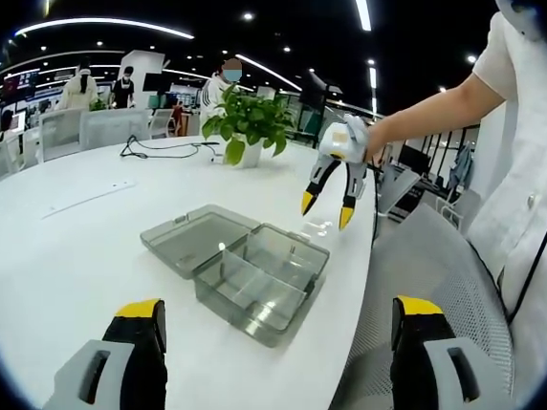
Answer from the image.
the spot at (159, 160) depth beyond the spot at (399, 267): 15 inches
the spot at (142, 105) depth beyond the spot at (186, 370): 124 inches
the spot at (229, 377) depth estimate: 5 inches
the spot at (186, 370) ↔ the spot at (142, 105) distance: 188 inches
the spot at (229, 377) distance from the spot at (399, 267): 12 inches
